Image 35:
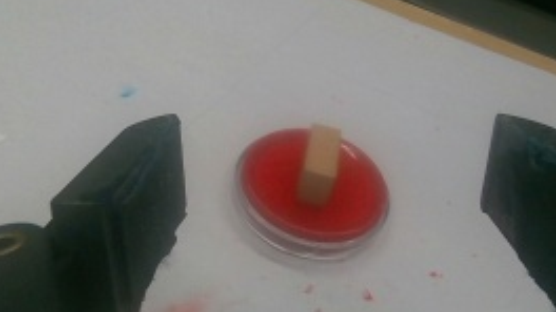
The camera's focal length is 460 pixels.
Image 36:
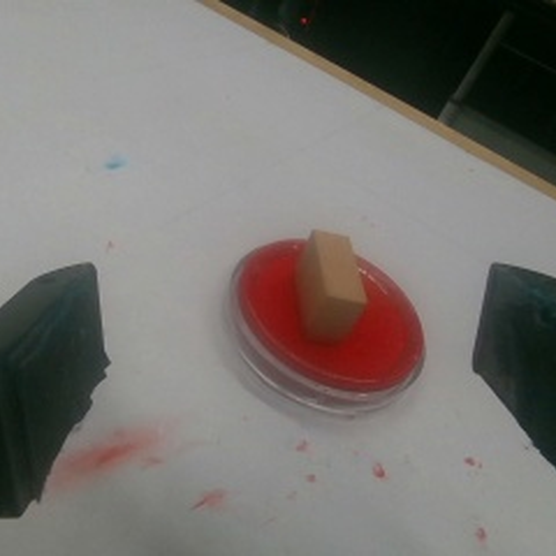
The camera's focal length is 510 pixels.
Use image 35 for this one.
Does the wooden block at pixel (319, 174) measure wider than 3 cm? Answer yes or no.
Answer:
No.
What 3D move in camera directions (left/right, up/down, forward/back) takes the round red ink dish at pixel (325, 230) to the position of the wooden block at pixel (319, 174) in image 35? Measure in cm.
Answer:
0.3 cm to the left; 2.6 cm up; 0.6 cm back.
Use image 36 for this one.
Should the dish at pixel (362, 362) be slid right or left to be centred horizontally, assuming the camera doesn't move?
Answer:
Left.
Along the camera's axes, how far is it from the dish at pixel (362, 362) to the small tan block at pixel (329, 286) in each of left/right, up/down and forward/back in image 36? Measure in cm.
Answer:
1.4 cm to the left; 2.7 cm up; 1.3 cm back.
